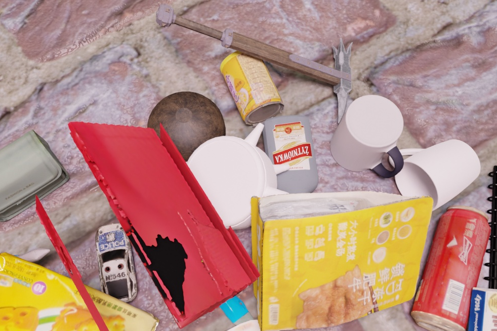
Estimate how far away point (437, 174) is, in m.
0.636
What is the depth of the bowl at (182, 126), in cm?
69.4
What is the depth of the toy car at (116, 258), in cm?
63.7
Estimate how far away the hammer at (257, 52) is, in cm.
67.8
